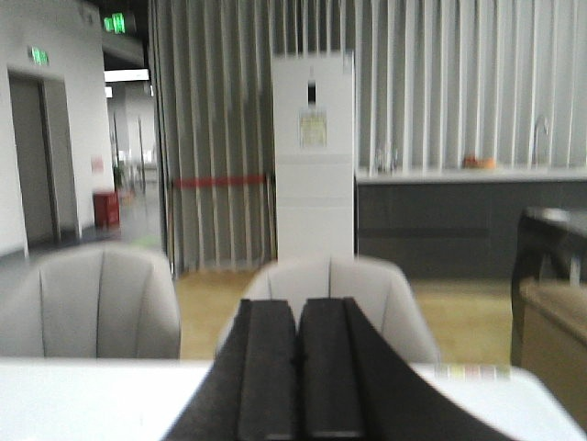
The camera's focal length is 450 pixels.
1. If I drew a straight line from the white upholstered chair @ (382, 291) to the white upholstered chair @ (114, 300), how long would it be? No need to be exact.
70cm
